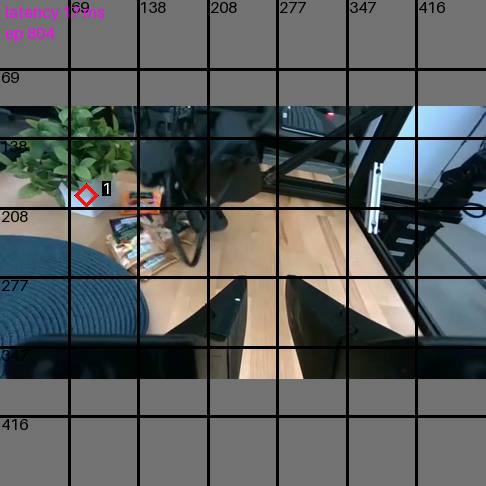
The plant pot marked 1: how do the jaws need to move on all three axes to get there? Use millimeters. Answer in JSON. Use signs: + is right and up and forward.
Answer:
{"right_mm": -246, "up_mm": 0, "forward_mm": 268}
